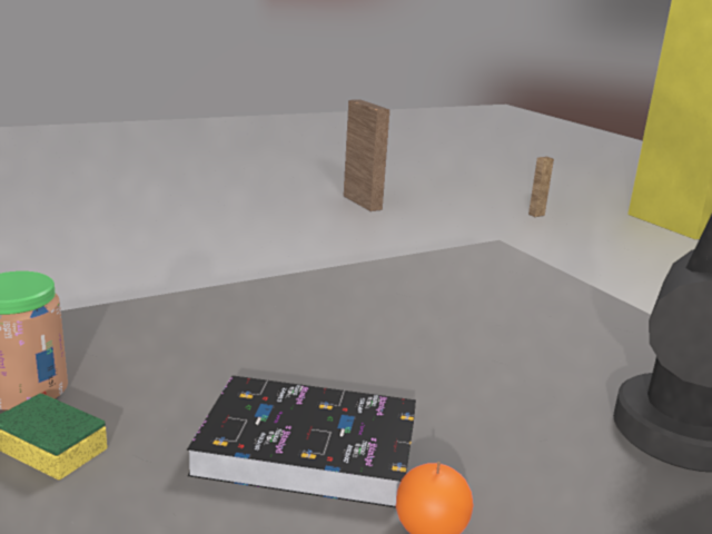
Give me the range from the camera to the sponge at 51,435.
=> 65.2 cm
Where along the depth axis is the book at 306,441, counting from the camera?
=> 67.1 cm
The spot at 399,437 is how far from the camera?
=> 68.5 cm
Please determine whether the spot at 609,315 is closer to the camera than the spot at 704,422.
=> No
Let me check the distance from the spot at 366,454 to the book at 306,441.
=> 5.7 cm
whats closer to the camera the spot at 651,422 or the spot at 421,267
=> The spot at 651,422
Tell me how far it is between the sponge at 51,435 and the spot at 651,422.
=> 56.3 cm
